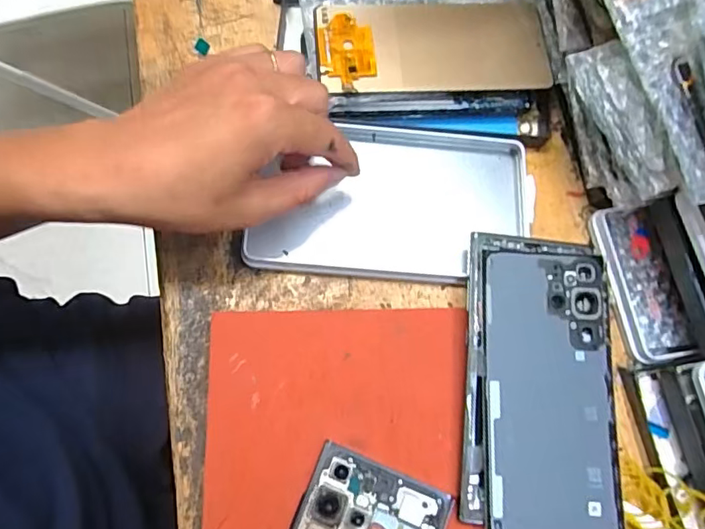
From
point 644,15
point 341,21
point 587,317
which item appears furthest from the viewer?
point 341,21

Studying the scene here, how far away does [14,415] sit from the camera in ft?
1.124

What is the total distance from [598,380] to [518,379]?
45 millimetres

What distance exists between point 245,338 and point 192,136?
12.4cm

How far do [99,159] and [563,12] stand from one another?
0.300 meters

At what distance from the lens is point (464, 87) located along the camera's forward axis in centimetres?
34.4

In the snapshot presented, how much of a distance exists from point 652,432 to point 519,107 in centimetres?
22.1

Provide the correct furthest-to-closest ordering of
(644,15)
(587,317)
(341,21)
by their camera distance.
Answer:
(341,21) > (587,317) > (644,15)

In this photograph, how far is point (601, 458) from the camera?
296mm

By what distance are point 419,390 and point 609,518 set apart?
0.387ft

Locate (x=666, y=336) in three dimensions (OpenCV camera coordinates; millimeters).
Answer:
(189, 44, 324)

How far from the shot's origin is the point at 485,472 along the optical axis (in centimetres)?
29.1

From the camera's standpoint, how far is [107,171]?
24.0 centimetres

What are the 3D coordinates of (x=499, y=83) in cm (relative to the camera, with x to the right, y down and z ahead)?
(9.7, -12.0, 34.6)

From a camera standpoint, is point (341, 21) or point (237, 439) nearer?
point (237, 439)

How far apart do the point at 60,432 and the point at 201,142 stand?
0.247 meters

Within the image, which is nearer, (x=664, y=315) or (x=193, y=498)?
(x=193, y=498)

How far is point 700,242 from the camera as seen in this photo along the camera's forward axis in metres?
0.292

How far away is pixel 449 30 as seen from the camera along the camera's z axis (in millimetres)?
354

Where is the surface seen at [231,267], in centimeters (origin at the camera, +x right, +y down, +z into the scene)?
(-7.7, 0.2, 32.3)

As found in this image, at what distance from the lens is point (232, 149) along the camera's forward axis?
24.3cm

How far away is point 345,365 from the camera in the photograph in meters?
0.308
